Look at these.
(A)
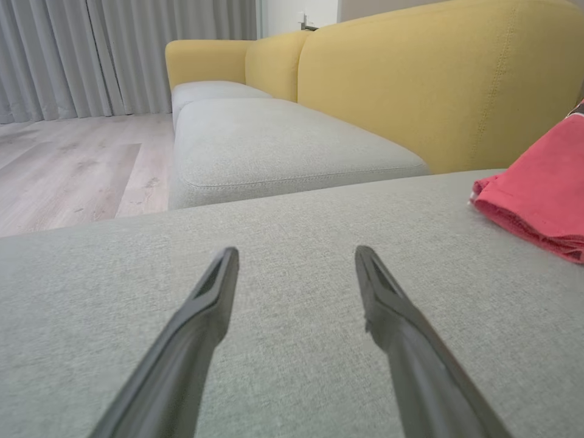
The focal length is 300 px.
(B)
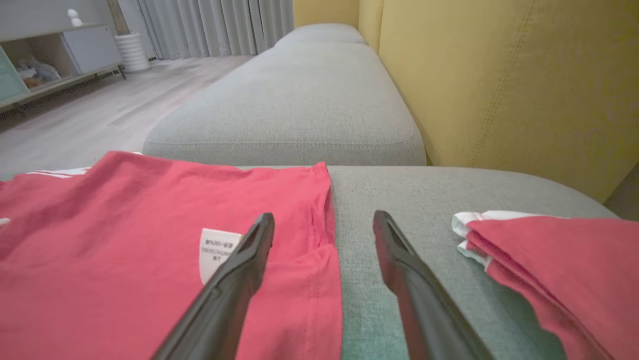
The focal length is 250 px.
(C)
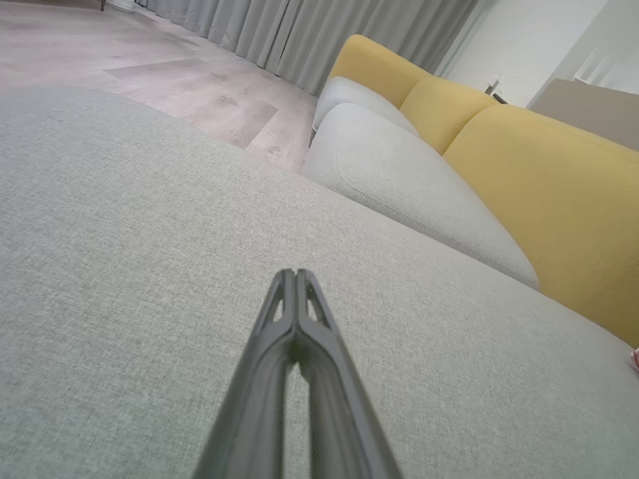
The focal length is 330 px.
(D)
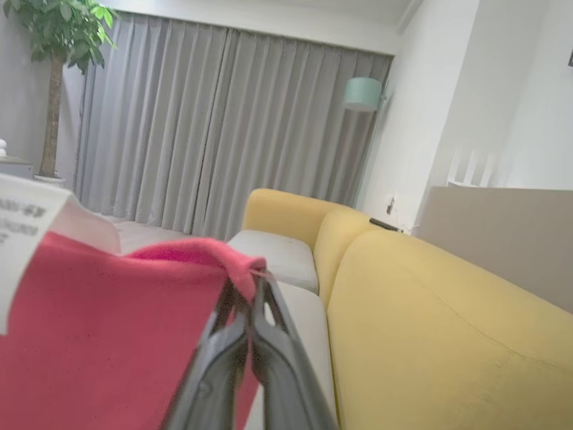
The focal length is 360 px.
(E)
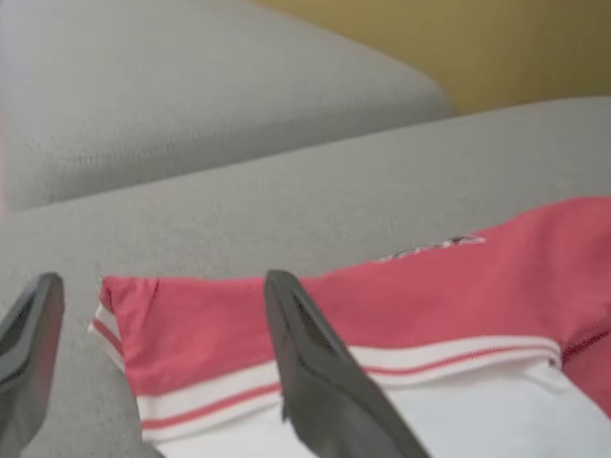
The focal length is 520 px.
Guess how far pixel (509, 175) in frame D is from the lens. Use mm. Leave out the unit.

1495

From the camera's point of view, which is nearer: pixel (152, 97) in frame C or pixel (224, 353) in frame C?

pixel (224, 353) in frame C

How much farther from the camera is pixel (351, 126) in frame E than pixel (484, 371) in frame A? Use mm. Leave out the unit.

492

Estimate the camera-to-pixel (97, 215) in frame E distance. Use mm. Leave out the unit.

330

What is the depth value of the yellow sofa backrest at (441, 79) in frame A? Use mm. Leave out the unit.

678

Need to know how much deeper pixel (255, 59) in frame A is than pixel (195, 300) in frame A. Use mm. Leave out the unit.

2086

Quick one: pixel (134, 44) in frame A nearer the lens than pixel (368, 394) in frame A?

No.

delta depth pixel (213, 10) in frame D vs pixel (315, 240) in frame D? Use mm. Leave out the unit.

785

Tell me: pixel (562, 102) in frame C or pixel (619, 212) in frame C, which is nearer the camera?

pixel (619, 212) in frame C

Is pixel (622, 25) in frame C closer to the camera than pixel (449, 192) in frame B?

No.

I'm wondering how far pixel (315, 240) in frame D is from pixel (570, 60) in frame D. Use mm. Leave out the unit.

1668

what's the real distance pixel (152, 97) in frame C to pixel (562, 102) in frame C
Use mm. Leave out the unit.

1824

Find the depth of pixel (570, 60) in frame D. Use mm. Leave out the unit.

1269

